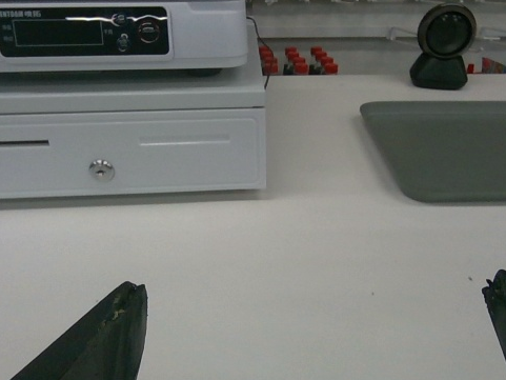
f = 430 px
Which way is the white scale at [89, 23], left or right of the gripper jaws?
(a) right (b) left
b
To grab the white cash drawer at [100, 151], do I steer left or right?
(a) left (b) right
a
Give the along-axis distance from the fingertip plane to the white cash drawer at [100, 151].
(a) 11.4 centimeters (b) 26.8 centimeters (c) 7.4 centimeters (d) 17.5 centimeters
b
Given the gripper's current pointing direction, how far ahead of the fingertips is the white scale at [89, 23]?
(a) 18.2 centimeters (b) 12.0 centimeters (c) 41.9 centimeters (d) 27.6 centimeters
d
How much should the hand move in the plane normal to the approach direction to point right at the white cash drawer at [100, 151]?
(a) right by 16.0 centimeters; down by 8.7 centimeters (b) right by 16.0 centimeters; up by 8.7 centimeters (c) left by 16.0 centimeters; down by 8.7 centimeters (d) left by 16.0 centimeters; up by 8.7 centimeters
c
